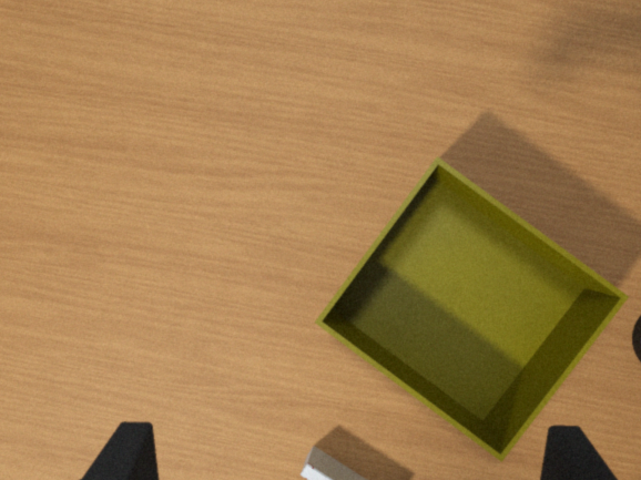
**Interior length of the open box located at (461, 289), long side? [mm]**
119 millimeters

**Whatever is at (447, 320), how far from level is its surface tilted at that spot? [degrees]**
0 deg

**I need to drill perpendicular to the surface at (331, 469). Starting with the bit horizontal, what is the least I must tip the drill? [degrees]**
0 deg

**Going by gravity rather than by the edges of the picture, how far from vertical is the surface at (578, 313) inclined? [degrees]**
0 deg

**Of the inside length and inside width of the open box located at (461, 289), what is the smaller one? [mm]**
105 millimeters

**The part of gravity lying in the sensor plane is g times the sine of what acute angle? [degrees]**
6 deg

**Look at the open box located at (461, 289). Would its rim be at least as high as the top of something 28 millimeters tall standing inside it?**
Yes

